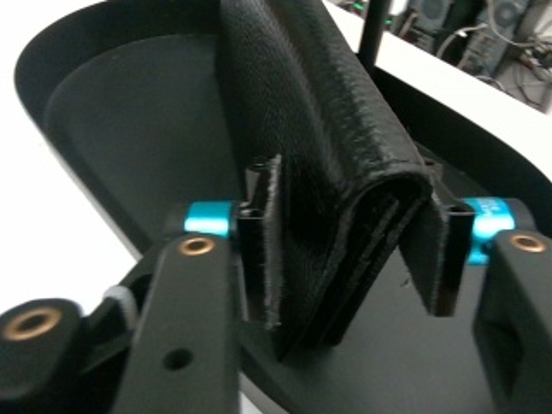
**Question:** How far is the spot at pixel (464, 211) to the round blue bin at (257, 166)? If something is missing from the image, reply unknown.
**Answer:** unknown

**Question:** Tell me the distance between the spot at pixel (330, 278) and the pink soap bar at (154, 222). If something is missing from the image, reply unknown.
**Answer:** unknown

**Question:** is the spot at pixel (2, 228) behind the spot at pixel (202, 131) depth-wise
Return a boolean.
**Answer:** False

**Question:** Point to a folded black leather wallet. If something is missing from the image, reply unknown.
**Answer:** (325, 163)

